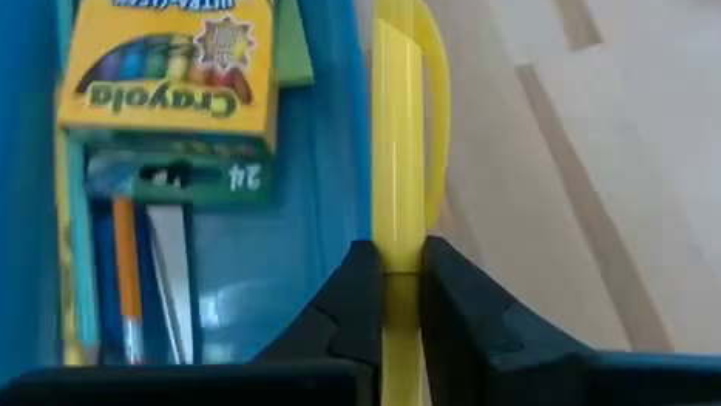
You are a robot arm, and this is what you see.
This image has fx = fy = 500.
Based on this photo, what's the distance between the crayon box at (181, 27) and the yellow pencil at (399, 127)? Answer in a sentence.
Going straight from the crayon box at (181, 27) to the yellow pencil at (399, 127) covers 113 mm.
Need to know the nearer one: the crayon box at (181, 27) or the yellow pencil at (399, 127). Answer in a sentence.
In this photo, of the crayon box at (181, 27) and the yellow pencil at (399, 127), the one closer to the camera is the yellow pencil.
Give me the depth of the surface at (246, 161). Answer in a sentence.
From where the picture was taken, the surface at (246, 161) is about 193 mm away.
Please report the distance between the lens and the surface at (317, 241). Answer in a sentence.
Relative to the camera, the surface at (317, 241) sits at a depth of 205 mm.
